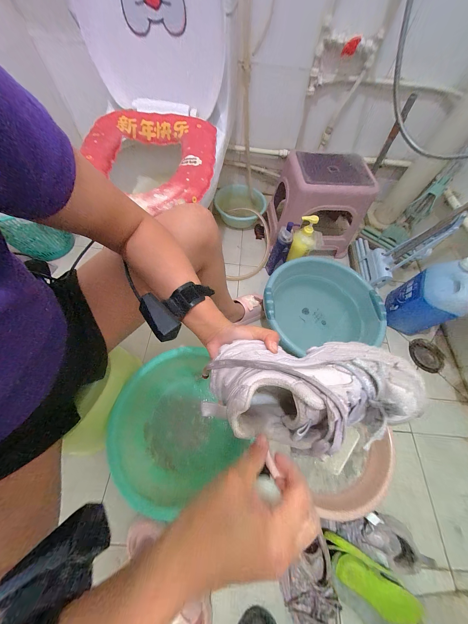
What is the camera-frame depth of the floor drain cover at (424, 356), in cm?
73.0
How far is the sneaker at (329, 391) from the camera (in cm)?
22.7
